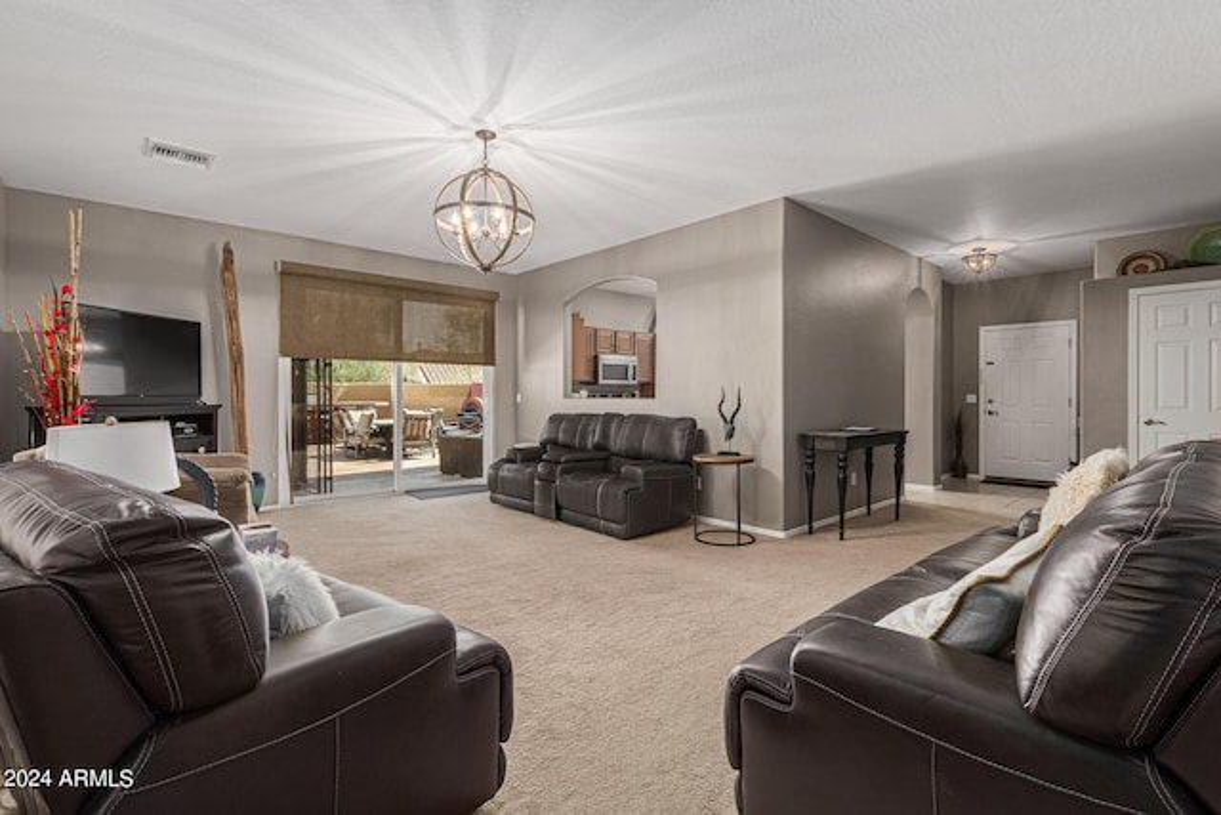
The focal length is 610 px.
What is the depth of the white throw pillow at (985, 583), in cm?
129.9
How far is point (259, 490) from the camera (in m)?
5.410
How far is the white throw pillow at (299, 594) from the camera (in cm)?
138.3
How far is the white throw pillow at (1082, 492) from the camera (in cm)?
185.4
